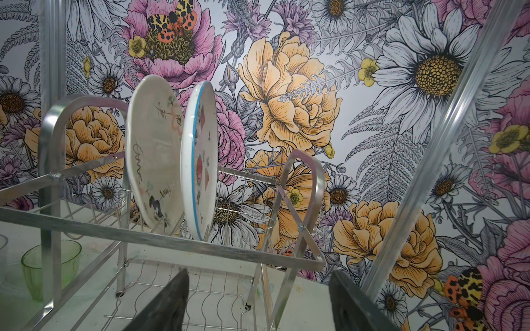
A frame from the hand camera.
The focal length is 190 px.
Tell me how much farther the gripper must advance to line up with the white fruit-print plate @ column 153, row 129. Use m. About 0.183 meters
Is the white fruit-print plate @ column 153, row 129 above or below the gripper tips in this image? Above
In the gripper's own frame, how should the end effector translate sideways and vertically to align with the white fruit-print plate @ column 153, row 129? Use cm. Left by 13.6 centimeters, up by 2.9 centimeters
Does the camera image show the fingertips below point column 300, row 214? Yes
